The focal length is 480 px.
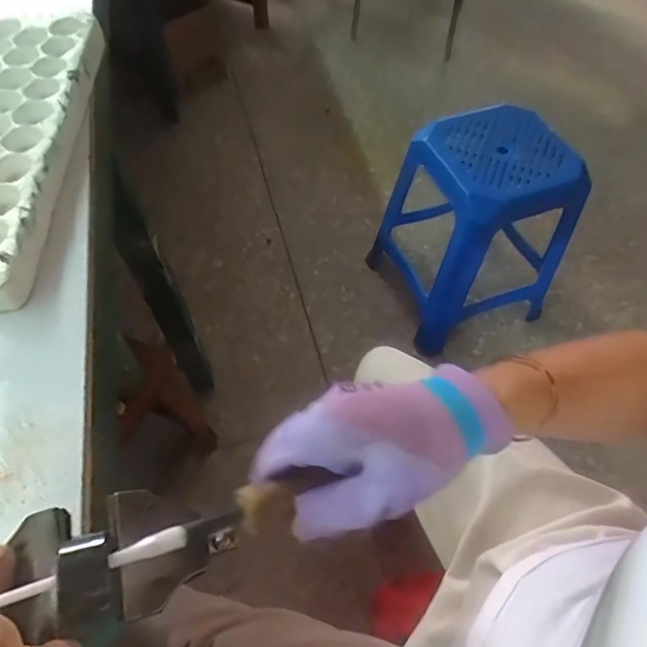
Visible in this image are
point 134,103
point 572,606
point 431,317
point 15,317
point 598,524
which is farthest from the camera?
point 134,103

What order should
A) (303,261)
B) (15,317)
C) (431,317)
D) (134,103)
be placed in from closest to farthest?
(15,317)
(431,317)
(303,261)
(134,103)

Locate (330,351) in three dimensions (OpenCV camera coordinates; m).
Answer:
(0.016, 0.068, 1.170)

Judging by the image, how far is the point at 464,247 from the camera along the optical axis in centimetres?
97.5

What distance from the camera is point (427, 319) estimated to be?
1.130 meters

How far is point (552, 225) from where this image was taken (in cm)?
126.4

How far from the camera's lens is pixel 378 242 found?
138.8cm

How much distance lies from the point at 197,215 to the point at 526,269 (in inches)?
34.88

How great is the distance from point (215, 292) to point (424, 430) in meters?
1.079

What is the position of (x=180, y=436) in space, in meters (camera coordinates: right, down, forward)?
(-0.287, 0.228, 0.974)

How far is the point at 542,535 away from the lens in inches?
17.08

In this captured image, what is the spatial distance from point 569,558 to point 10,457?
0.410 metres

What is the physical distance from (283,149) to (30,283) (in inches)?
49.23

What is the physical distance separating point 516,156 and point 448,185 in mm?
132

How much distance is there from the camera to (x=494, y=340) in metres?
1.189

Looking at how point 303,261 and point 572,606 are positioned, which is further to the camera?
point 303,261

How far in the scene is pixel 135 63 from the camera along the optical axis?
4.866ft

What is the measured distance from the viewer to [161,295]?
0.825 meters

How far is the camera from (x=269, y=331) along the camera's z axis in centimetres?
121.0

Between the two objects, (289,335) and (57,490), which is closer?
(57,490)

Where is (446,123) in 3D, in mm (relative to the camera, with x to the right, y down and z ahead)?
(242, -393, 950)

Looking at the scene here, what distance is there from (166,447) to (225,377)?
21.1 centimetres

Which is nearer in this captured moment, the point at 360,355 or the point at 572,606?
the point at 572,606
